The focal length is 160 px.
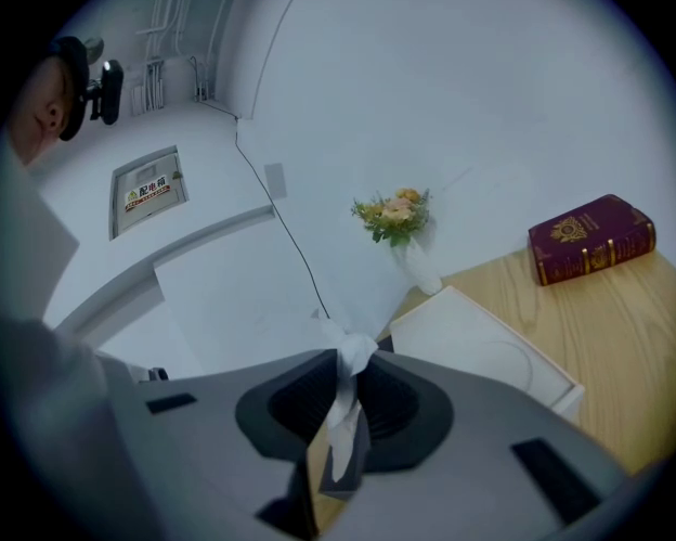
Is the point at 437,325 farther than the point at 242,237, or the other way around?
the point at 242,237

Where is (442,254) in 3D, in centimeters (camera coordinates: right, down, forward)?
(31.0, -4.8, 43.3)

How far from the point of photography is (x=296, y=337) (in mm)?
738

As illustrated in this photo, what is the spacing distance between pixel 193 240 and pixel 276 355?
2.198 ft

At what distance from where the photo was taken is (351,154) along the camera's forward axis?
488 millimetres

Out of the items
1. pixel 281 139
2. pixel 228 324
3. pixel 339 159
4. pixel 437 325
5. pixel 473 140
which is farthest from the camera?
pixel 281 139

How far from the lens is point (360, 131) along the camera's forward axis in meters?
0.42

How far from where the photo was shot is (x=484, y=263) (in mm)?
346

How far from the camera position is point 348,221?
2.113 feet

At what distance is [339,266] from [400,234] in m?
0.45

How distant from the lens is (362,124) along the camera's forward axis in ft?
1.32

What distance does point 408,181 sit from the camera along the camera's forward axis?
1.332 feet

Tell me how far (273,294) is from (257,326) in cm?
16.8

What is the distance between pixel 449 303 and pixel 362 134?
53.0 cm

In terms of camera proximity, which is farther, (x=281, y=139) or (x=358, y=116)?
(x=281, y=139)

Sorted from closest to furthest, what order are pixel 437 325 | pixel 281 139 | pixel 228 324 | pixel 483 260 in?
1. pixel 437 325
2. pixel 483 260
3. pixel 228 324
4. pixel 281 139

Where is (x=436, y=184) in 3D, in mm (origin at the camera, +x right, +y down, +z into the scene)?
(256, -225, 358)

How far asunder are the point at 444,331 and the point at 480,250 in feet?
1.02

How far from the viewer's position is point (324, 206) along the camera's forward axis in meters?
0.70

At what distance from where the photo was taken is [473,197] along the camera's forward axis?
1.000 ft

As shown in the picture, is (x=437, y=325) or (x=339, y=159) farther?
(x=339, y=159)

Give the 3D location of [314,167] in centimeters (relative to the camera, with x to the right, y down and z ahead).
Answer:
(-10.4, -44.5, 63.4)

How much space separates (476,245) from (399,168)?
11.91 inches
